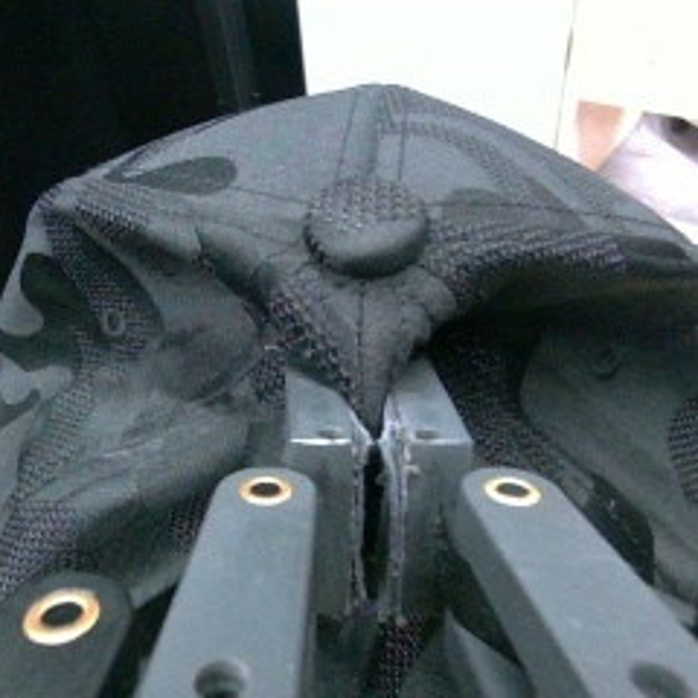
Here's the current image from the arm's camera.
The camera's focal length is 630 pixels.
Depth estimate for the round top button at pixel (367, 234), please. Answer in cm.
roughly 9.9 centimeters

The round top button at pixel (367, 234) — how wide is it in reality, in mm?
roughly 19 millimeters

